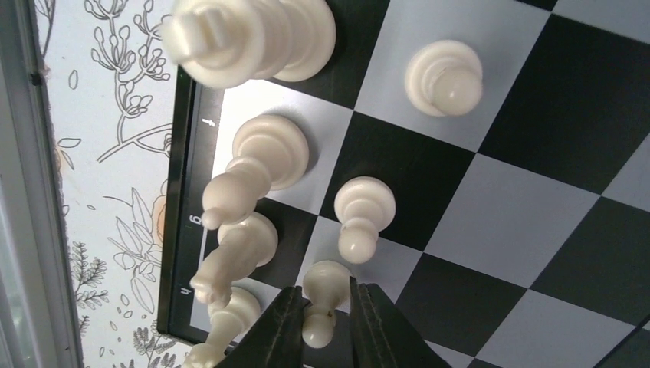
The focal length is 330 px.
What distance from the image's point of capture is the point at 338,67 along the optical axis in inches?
3.02

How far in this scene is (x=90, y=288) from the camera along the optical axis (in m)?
0.149

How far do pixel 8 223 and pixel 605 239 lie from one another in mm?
212

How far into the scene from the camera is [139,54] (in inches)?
3.98

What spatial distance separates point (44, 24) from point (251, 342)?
116mm

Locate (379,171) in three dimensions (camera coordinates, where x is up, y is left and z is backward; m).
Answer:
(0.004, -0.014, -0.086)

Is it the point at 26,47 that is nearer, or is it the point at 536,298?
the point at 536,298

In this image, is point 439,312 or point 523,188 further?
point 439,312

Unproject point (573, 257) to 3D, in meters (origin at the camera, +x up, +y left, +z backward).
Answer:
(-0.019, -0.065, -0.086)

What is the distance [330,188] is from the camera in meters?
0.090

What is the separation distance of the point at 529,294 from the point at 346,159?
65mm

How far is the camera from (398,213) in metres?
0.090

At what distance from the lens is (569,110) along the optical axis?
7.2 cm

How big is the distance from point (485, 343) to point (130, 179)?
0.134 m

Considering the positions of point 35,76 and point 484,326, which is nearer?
point 484,326

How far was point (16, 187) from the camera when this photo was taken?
0.135 metres

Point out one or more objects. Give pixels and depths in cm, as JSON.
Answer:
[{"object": "board", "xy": [521, 192], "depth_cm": 8.2}, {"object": "white pawn", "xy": [325, 278], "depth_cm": 9.5}]

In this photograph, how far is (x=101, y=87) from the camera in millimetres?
108
